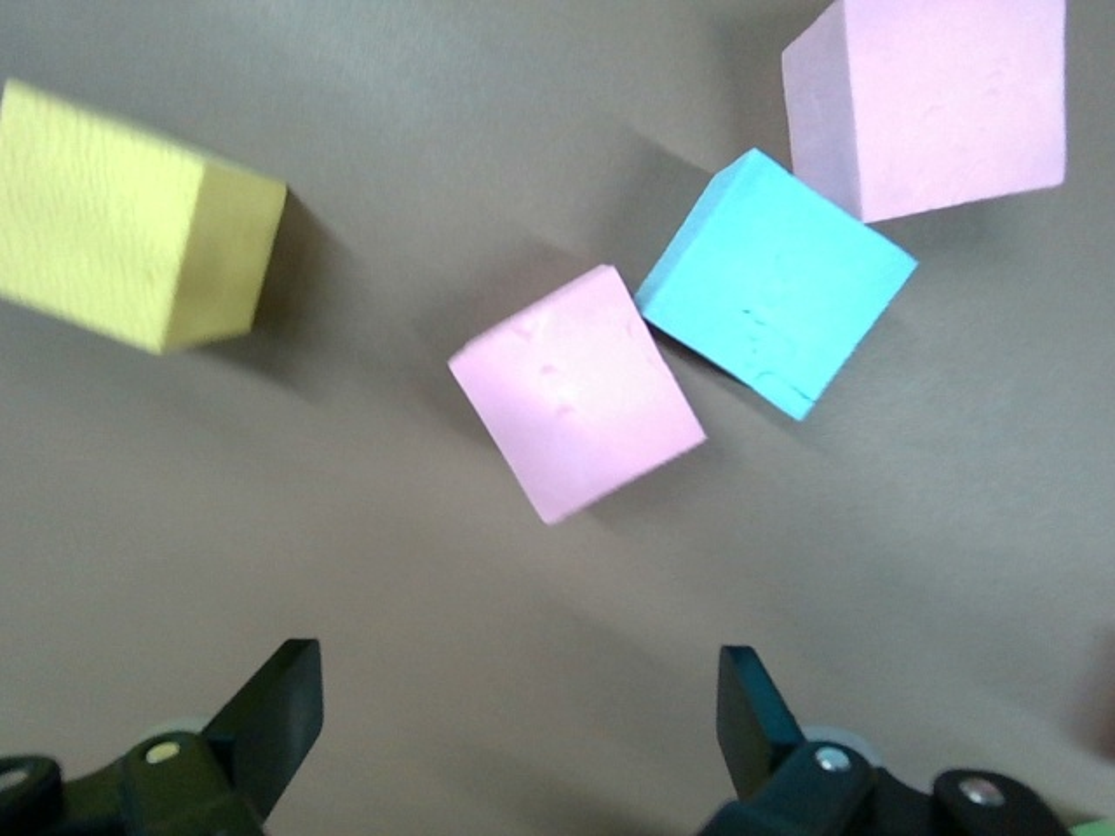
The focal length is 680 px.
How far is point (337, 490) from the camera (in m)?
0.283
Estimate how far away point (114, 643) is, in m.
0.301
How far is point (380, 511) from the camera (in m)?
0.285
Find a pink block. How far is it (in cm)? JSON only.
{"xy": [575, 392], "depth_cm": 21.3}
